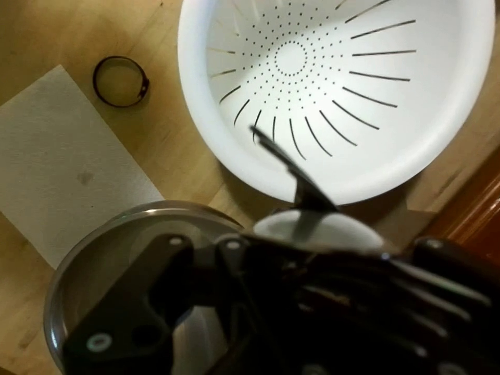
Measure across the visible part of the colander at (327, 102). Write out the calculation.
Actual size ~ 25.8 cm
Edge pixels: (186, 102), (474, 102)
Apparent size = 474 - 186 = 288 px
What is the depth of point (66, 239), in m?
0.50
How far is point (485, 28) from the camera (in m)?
0.33
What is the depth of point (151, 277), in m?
0.11
